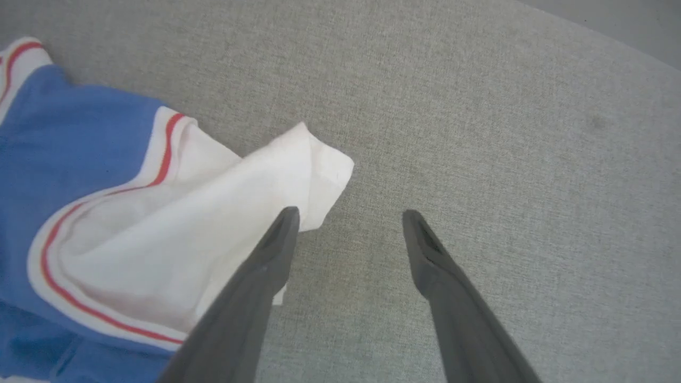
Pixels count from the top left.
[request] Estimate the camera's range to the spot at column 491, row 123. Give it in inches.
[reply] 6.0 in
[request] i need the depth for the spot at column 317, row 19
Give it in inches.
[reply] 5.8 in
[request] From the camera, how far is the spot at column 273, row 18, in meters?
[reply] 0.145 m
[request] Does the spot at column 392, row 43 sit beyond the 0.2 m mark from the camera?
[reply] No
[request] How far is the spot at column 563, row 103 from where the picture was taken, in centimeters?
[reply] 16.1 cm
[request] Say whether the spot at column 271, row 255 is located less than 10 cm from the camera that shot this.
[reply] Yes
